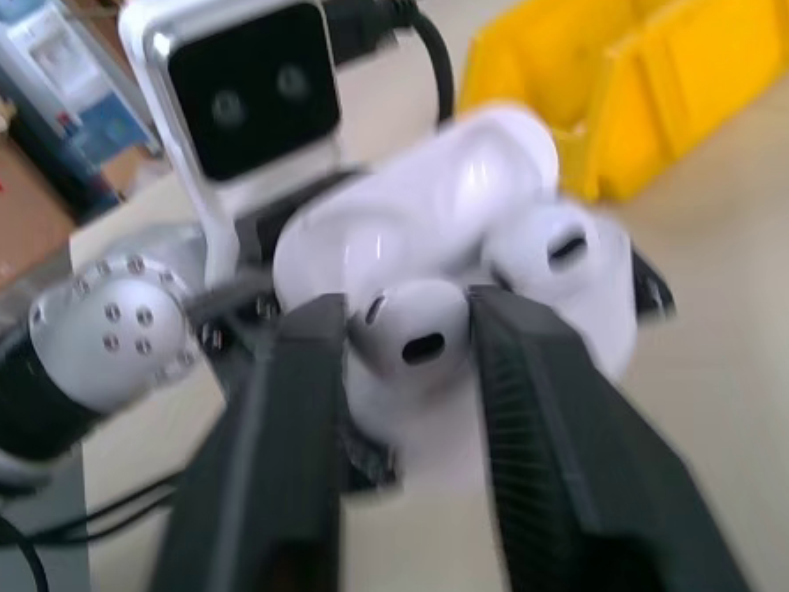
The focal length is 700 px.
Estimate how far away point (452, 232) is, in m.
0.117
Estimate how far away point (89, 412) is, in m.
0.281
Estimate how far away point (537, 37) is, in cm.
39.9
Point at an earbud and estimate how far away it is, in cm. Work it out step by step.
Pixel: (542, 251)
Endpoints: (489, 275), (598, 234)
Apparent size = √((598 - 489)² + (275 - 234)²) = 116 px
Real size ≈ 1.9 cm
Depth = focal length · real size / apparent size = 700 · 1.9 / 116 = 11.5 cm
